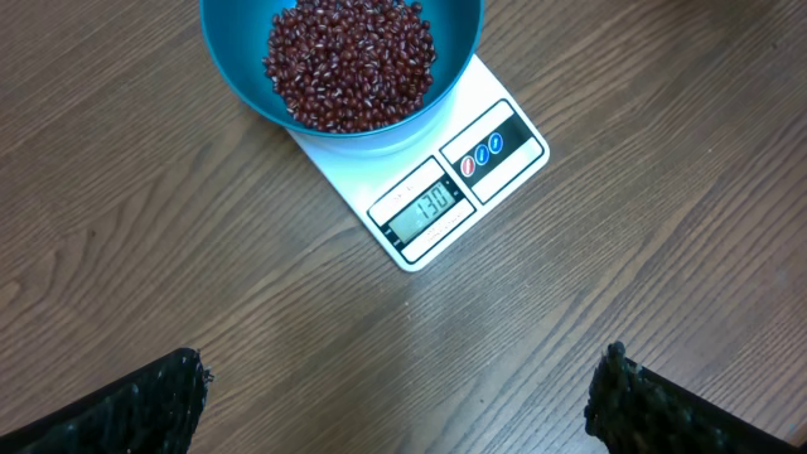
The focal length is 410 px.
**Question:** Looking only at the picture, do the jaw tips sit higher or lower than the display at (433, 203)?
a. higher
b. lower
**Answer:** b.

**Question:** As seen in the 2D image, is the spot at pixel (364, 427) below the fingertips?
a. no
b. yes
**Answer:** b.

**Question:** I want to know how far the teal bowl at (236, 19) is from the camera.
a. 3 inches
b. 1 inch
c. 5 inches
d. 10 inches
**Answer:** d.

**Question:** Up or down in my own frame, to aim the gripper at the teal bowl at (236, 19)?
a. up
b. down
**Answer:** a.

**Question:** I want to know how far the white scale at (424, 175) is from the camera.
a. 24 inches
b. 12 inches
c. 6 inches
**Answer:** b.

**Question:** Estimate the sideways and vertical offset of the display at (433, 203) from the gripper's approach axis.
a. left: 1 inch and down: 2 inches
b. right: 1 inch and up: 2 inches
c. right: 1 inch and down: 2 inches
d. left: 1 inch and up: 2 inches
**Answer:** c.

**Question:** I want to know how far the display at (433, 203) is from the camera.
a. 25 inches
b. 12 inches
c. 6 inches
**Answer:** b.

